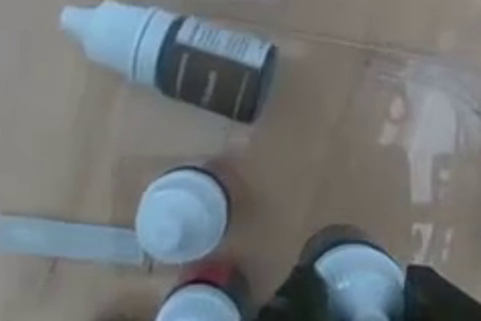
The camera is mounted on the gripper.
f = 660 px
**gripper aperture needed for the bottle near column 203, row 61?**
1.6 centimeters.

